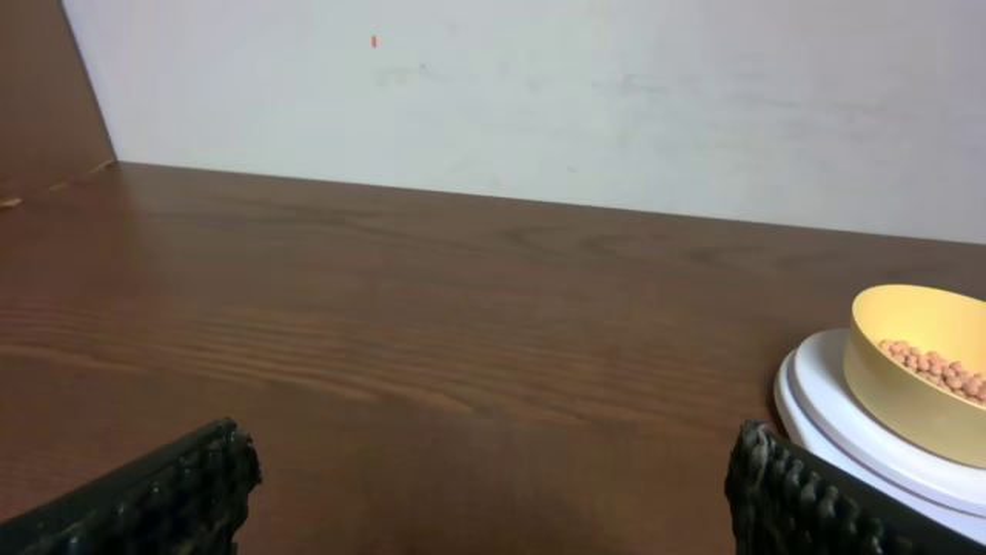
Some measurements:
The gripper, to aim squarely at the white scale at (940, 486), must move in the image down.
With the gripper as reference, the bowl at (926, 316) sits to the right.
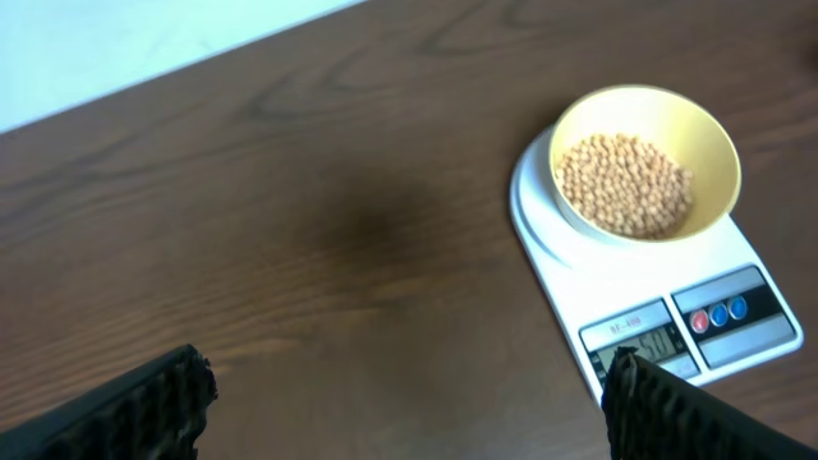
The gripper, to aim squarely at the pale yellow bowl at (632, 109), must move in the image up.
With the gripper as reference, the display at (655, 346) sits to the right.
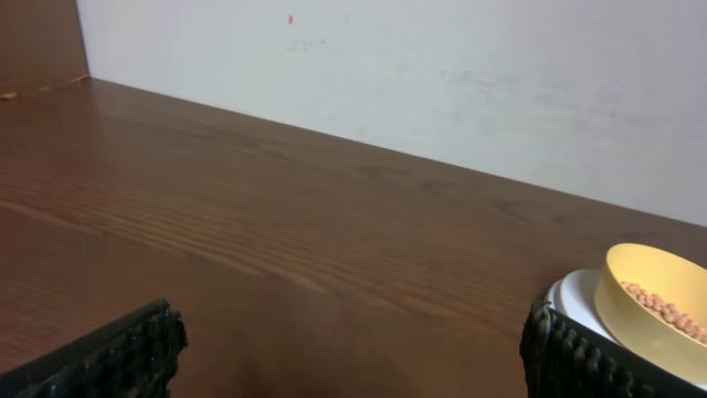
With the gripper as reference, the bowl at (671, 276) sits to the right.
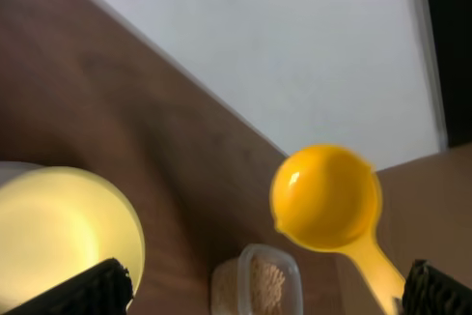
With the gripper as reference, the bright yellow scoop at (324, 190) sits to the right.
